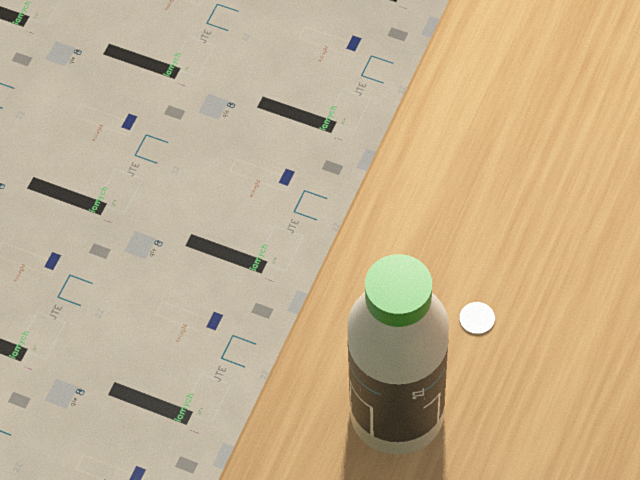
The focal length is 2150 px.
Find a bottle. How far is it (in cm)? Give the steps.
Location: (397, 357)
Opposite edges: (348, 354), (447, 354)
Size in the image = 447 - 348 = 99 px
Physical size ~ 4.6 cm
Distance from the camera = focal length * physical size / size in the image = 2150 * 4.6 / 99 = 99.9 cm
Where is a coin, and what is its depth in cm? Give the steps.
Location: (477, 318)
Opposite edges: (459, 318), (494, 318)
Size in the image = 494 - 459 = 35 px
Physical size ~ 1.8 cm
Distance from the camera = focal length * physical size / size in the image = 2150 * 1.8 / 35 = 110.6 cm
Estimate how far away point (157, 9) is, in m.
2.052
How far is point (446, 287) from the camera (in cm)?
110.9
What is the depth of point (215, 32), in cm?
203.7
